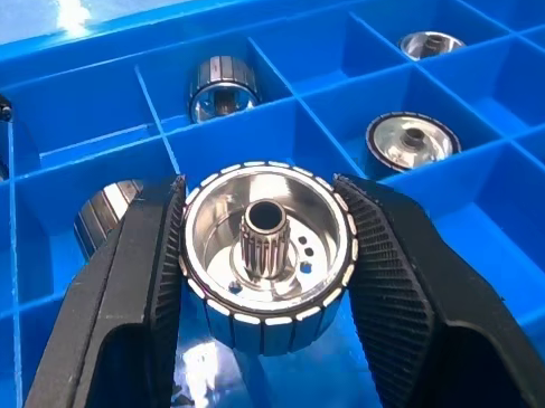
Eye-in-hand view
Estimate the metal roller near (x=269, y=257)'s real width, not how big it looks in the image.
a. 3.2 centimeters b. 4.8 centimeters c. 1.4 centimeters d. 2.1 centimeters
a
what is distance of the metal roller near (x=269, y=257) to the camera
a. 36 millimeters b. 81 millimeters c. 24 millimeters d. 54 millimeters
b
